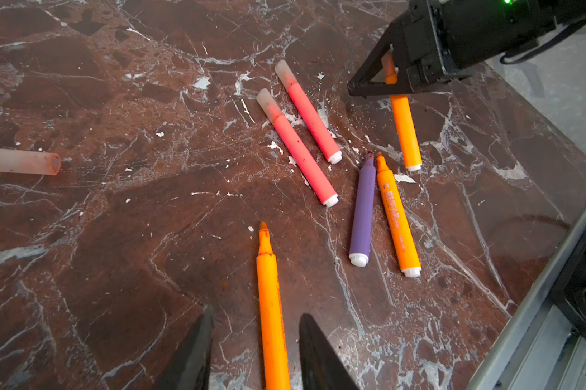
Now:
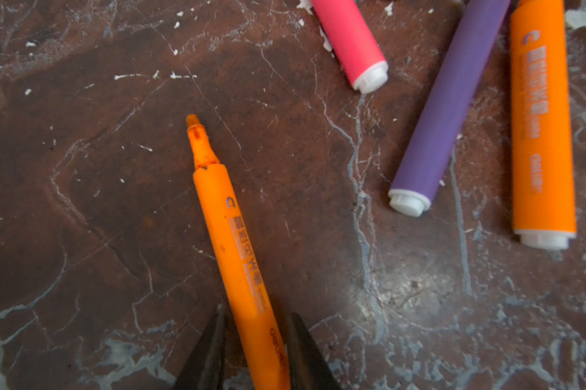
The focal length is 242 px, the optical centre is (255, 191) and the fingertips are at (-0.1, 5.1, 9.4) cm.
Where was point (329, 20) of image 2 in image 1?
[307, 171]
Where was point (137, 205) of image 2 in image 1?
[215, 273]
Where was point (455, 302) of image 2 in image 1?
[388, 310]
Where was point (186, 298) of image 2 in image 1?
[254, 332]
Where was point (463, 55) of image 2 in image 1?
[365, 192]
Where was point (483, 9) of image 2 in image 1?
[367, 173]
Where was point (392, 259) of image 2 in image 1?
[357, 291]
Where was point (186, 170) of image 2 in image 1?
[243, 249]
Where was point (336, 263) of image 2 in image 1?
[332, 297]
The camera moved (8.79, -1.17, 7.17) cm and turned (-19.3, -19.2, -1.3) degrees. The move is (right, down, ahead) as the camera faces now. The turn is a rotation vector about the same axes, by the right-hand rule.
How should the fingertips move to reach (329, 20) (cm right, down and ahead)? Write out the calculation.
Match in image 1: (307, 171)
Lens distortion: small
Without the rotation = (307, 171) rotated by (19.3, 19.2, 1.3) degrees = (416, 75)
Parallax in x = 416 - 329 = 87 px
Pixels from centre = 416 - 255 = 161 px
Depth = (focal length * move right - pixels from centre * move ahead) / parallax = (242 * 8.79 - 161 * 7.17) / 87 = (2127.18 - 1154.37) / 87 = 972.81 / 87 = 11.2 cm
Right of the camera ~ 3.5 cm
Down from the camera ~ -7.4 cm
Offset = (right, down, depth) - fingertips = (3.5, -7.4, 11.2) - (-0.1, 5.1, 9.4) = (3.6, -12.5, 1.8) cm
Would closing now pinch that exact spot? no
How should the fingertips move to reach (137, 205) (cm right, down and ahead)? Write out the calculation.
Match in image 1: (215, 273)
Lens distortion: small
Without the rotation = (215, 273) rotated by (19.3, 19.2, 1.3) degrees = (297, 188)
Parallax in x = 297 - 137 = 160 px
Pixels from centre = 297 - 255 = 42 px
Depth = (focal length * move right - pixels from centre * move ahead) / parallax = (242 * 8.79 - 42 * 7.17) / 160 = (2127.18 - 301.14) / 160 = 1826.04 / 160 = 11.4 cm
Right of the camera = (x - centre x) * depth / focal length = (137 - 255) * 11.4 / 242 = -5.6 cm
Down from the camera = (y - centre y) * depth / focal length = (205 - 191) * 11.4 / 242 = 0.7 cm
Offset = (right, down, depth) - fingertips = (-5.6, 0.7, 11.4) - (-0.1, 5.1, 9.4) = (-5.5, -4.4, 2.0) cm
Would closing now pinch that exact spot? no
